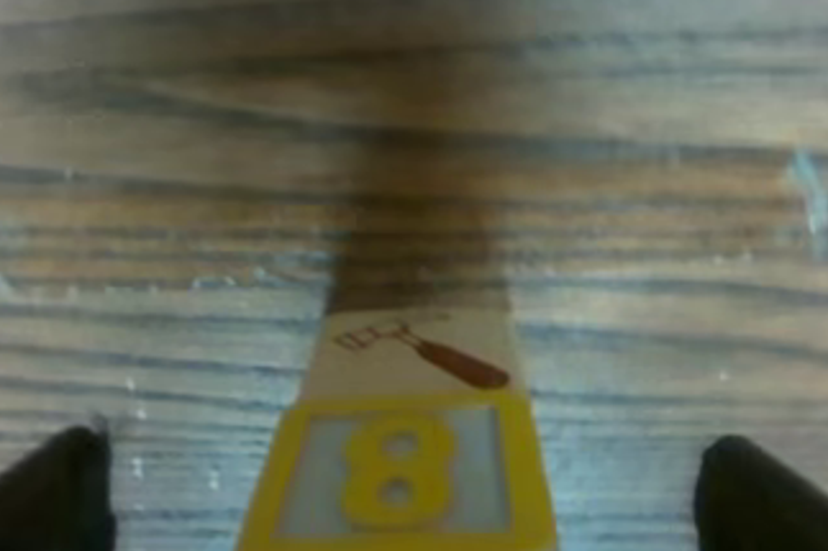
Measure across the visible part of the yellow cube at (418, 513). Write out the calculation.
Actual size ~ 2.8 cm
Endpoints: (249, 513), (552, 513)
Size in the image = 552 - 249 = 303 px
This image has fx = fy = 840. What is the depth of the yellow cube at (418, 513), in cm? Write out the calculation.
Distance from the camera = focal length * actual size / size in the image = 840 * 2.8 / 303 = 7.8 cm
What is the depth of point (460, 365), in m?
0.11
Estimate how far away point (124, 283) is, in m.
0.13
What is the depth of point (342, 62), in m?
0.12
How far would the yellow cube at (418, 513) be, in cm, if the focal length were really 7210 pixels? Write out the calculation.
Distance from the camera = focal length * actual size / size in the image = 7210 * 2.8 / 303 = 66.6 cm
